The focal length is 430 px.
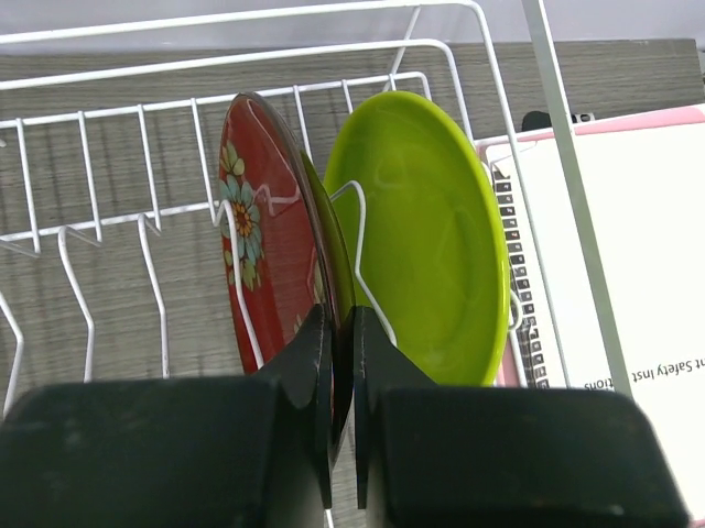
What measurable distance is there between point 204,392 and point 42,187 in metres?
0.28

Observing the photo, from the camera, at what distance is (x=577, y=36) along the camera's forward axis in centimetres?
31.0

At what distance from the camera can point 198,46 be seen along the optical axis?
26.3 cm

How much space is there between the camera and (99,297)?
0.807 ft

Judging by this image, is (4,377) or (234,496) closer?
(234,496)

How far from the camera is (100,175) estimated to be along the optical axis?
0.824 ft

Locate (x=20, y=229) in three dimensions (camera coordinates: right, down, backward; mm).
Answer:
(-189, -19, -241)

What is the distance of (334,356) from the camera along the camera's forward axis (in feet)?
0.37

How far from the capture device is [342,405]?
0.371 feet

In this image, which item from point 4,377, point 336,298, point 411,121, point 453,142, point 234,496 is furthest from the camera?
point 4,377

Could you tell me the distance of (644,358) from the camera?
27.9 cm

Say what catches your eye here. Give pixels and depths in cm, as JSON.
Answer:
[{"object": "lime plate", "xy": [430, 231], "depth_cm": 17.6}, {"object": "patterned red plate", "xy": [259, 243], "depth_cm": 19.4}]

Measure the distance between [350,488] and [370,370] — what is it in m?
0.21

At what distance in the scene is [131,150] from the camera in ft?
0.84

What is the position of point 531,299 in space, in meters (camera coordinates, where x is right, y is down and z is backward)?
(0.109, 0.022, -0.265)

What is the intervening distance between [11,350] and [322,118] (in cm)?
22.4

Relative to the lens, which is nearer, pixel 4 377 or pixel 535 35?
pixel 535 35

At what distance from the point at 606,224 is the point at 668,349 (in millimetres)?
93
